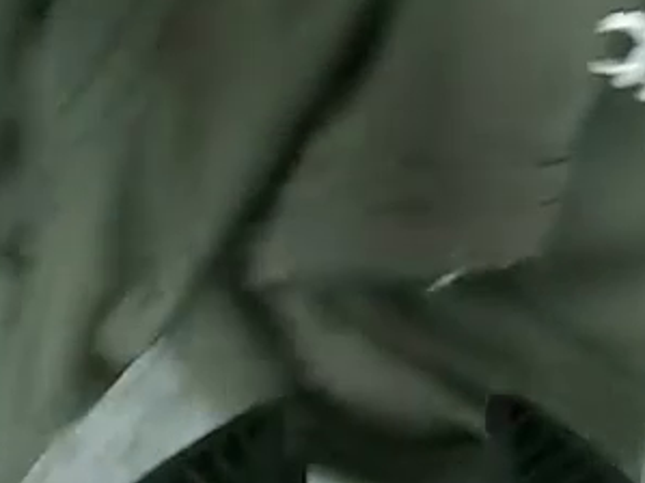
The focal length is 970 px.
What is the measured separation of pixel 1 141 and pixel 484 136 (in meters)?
0.10

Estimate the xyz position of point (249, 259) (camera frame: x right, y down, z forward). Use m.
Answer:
(-0.015, 0.004, 0.197)

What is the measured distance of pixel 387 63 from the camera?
0.18 meters

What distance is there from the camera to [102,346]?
205 millimetres

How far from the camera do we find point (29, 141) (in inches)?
7.82

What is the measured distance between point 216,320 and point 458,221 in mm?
56

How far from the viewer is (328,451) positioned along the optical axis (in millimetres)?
208

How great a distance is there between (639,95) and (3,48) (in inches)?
5.05

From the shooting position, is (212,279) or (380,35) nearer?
(380,35)

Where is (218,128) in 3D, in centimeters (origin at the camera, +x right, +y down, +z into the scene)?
(-2.0, -2.1, 18.5)

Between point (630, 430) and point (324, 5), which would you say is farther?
point (630, 430)

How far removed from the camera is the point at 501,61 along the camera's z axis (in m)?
0.17

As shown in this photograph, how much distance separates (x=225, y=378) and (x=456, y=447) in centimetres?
5.2

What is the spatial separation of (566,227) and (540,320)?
0.065 feet

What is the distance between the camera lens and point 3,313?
209 mm

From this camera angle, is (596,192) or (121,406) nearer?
(596,192)

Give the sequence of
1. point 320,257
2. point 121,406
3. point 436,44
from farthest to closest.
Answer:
point 121,406, point 320,257, point 436,44

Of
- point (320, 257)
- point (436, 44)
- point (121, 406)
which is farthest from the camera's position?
point (121, 406)

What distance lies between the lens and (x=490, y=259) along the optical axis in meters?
0.19

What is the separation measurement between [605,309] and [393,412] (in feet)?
0.16

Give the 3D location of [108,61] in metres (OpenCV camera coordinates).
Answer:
(-0.041, -0.034, 0.189)

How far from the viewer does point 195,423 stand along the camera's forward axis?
0.760 feet

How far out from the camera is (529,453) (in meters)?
0.12
